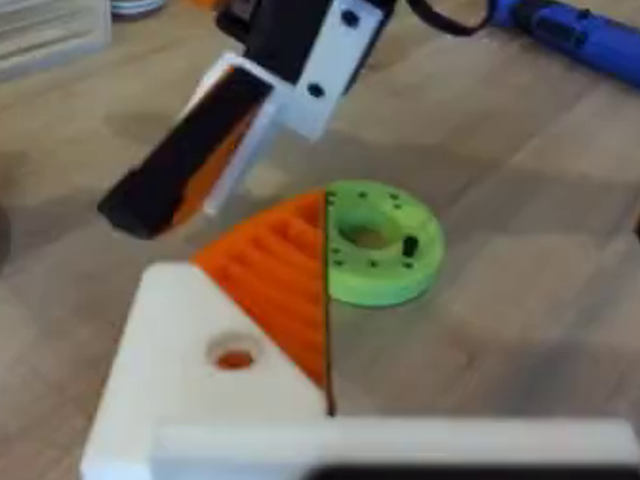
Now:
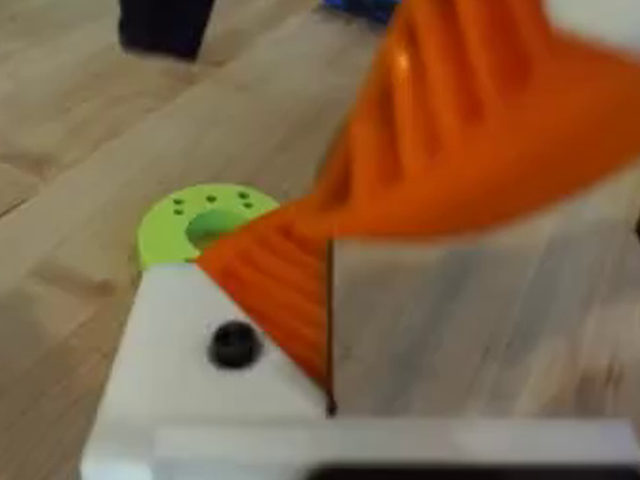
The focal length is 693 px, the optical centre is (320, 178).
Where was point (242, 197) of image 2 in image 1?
[392, 197]
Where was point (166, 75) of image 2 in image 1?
hidden
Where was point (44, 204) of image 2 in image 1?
hidden
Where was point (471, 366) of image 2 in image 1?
[601, 400]
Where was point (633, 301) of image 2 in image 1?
out of view
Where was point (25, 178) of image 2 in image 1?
hidden
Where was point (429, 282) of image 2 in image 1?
[566, 309]
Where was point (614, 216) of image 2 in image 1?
out of view
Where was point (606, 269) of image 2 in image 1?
out of view
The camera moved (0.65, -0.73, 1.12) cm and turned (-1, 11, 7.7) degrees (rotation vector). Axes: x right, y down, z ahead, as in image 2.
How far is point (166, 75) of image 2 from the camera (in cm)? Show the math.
Same point in image 1: hidden, so can't triangulate
Estimated depth ~ 54.5 cm
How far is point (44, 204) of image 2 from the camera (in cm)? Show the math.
Same point in image 1: hidden, so can't triangulate
Estimated depth ~ 41.1 cm
